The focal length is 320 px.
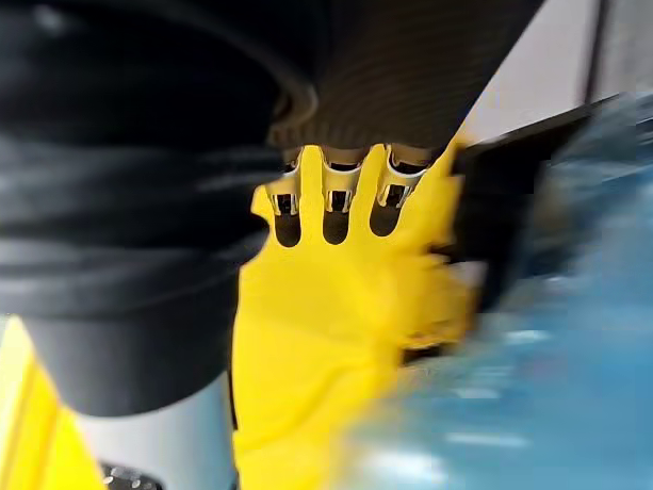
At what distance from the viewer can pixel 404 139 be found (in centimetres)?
8.7

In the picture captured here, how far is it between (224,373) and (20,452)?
210 mm

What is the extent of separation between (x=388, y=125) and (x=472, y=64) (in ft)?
0.069

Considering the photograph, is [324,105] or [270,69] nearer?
[270,69]

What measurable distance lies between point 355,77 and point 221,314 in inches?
2.07

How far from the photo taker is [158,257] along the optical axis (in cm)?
4.8

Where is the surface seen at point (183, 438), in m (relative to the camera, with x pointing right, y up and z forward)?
(-0.028, -0.038, 0.061)

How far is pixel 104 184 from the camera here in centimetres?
4.1

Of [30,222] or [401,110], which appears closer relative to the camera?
[30,222]

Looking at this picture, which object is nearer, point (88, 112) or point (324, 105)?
point (88, 112)

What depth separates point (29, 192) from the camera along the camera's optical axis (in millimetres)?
40

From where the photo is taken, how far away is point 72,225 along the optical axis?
1.70 inches

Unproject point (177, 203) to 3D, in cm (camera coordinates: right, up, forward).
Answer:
(-2.2, 0.6, 4.7)

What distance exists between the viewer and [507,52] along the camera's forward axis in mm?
68

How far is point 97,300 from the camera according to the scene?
0.155 ft

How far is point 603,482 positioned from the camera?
0.133 metres

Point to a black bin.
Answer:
[498,218]

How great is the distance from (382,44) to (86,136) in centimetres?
4.8
